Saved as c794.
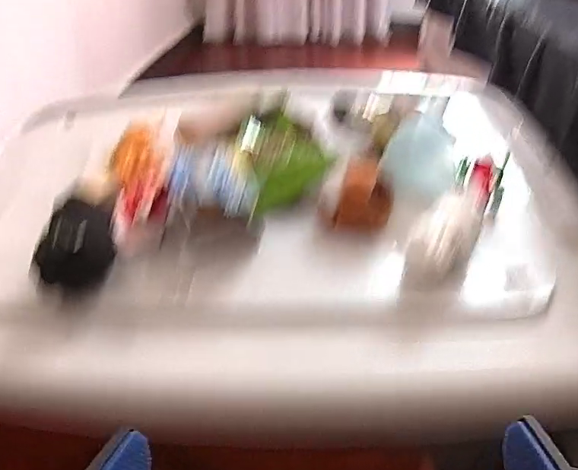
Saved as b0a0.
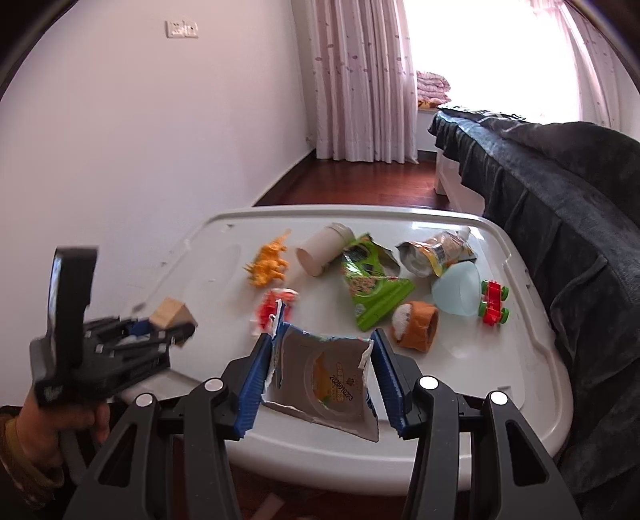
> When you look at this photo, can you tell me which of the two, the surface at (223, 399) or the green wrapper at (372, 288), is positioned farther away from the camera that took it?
green wrapper at (372, 288)
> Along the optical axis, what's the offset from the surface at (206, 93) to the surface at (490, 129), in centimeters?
-15.4
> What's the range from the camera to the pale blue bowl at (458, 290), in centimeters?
24.7
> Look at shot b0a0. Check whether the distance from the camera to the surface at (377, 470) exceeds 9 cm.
Yes
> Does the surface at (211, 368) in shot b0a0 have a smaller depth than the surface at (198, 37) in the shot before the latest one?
Yes
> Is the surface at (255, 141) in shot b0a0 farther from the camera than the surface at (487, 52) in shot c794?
Yes
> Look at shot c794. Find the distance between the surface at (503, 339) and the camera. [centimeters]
25.2
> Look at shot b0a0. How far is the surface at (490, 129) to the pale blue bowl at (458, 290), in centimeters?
65.1
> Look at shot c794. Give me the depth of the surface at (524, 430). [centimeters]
9.0
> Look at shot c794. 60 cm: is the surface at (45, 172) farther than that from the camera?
No
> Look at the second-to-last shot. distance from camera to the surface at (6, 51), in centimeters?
81.0
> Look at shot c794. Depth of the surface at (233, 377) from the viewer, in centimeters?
24.1
